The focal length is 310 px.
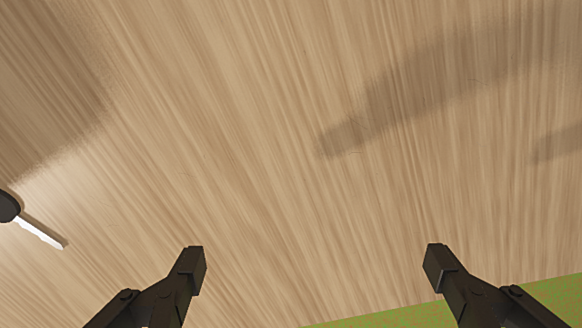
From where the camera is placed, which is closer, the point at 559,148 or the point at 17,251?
the point at 559,148

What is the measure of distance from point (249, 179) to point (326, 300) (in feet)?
0.376

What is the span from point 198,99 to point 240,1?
5.0 cm

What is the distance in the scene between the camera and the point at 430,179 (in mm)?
175

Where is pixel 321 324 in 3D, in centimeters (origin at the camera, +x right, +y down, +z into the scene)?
(12.5, 65.8, 127.6)

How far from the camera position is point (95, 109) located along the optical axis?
0.527ft

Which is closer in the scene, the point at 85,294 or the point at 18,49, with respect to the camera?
the point at 18,49

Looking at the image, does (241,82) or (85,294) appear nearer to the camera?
(241,82)

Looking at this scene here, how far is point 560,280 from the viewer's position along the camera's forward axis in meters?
1.109

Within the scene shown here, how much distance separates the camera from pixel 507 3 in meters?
0.131

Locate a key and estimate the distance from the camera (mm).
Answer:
[14,214], 192 mm

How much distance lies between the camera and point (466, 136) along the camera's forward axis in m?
0.161

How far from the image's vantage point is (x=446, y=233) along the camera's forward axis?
194 millimetres

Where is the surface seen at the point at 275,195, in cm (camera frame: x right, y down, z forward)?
(-0.9, 1.9, 18.3)

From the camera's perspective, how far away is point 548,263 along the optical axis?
0.667ft

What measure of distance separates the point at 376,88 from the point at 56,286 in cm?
26.1

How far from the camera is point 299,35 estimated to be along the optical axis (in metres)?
0.140
